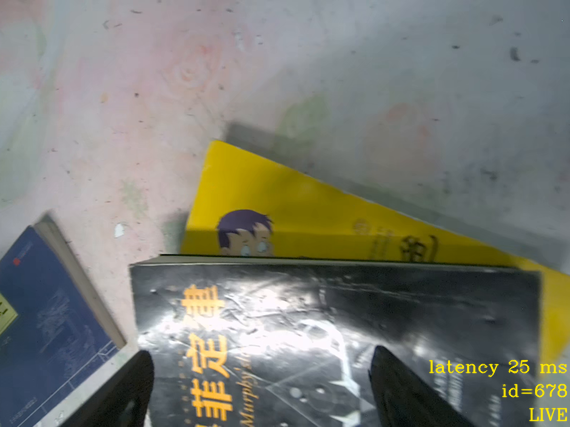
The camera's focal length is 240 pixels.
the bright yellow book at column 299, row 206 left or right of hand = right
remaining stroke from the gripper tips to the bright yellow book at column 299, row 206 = 7.4 cm
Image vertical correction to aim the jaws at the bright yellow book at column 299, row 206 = up
